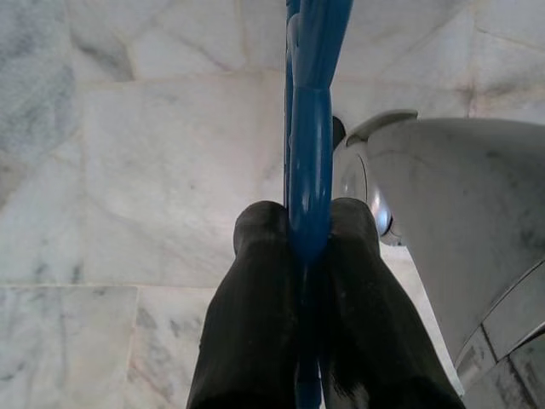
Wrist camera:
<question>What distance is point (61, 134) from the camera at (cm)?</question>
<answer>62.1 centimetres</answer>
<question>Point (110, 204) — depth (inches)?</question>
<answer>25.5 inches</answer>
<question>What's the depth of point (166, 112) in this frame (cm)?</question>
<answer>60.3 centimetres</answer>
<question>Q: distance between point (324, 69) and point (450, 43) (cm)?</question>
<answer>61.5 centimetres</answer>
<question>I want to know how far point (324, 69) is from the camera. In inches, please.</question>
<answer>2.6 inches</answer>
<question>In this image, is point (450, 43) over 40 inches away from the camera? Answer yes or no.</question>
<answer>no</answer>
